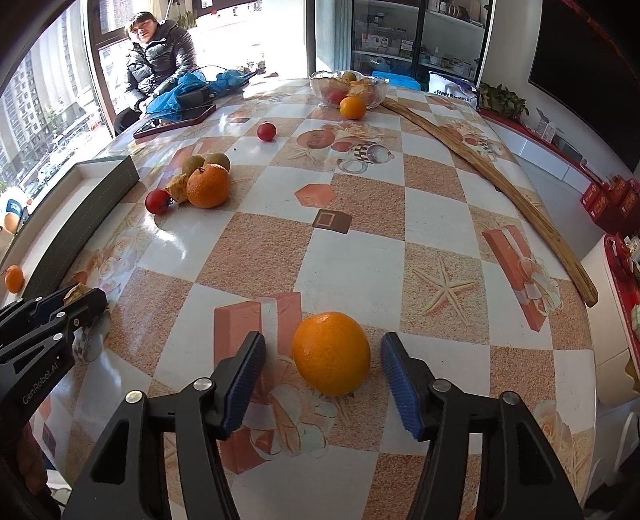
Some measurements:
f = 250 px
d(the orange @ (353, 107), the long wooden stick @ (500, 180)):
20 centimeters.
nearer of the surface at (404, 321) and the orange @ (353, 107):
The surface at (404, 321).
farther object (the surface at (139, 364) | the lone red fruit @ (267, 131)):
The lone red fruit @ (267, 131).
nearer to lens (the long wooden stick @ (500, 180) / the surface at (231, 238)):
The surface at (231, 238).
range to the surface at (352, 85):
27 centimeters.
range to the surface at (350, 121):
28 centimeters.
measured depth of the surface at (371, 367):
12 centimeters.
